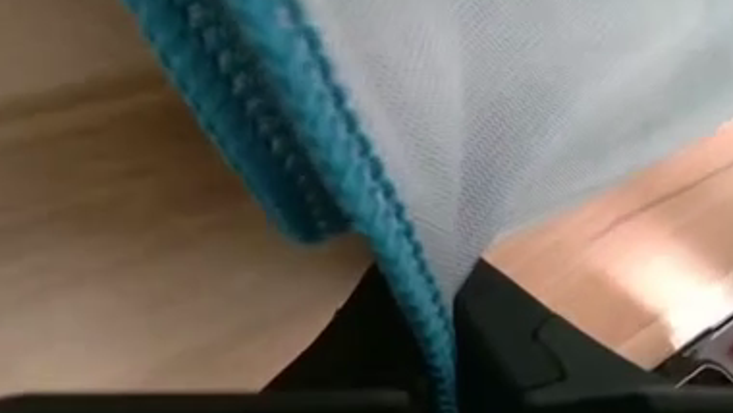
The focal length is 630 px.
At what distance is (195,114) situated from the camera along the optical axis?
75 mm

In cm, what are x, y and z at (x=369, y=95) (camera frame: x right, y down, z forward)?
(0.0, -1.6, 8.7)

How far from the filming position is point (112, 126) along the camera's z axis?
0.234ft

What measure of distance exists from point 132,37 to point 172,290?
37 millimetres

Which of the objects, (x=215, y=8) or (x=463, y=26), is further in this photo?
(x=463, y=26)

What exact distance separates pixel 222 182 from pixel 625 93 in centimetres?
8.2

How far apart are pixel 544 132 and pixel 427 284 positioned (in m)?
0.045

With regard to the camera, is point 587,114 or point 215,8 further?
point 587,114

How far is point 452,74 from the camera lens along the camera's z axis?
0.095m

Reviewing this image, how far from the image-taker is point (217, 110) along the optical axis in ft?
0.247

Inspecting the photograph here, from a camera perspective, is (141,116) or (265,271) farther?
(265,271)

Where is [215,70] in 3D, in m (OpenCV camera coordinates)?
(-0.018, -0.016, 0.072)

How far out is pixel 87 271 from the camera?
0.080 metres

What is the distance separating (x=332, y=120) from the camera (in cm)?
7.9

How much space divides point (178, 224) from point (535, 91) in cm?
6.3

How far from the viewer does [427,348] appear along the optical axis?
75 millimetres

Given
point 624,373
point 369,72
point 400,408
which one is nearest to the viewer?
point 400,408

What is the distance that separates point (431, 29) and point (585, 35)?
0.034 metres

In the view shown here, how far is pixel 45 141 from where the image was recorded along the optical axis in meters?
0.068

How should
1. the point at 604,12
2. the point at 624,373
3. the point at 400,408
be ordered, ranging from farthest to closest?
the point at 604,12, the point at 624,373, the point at 400,408

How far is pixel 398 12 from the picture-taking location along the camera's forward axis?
0.085 meters

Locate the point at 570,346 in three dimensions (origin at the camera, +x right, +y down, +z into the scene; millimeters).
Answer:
(22, 15, 68)
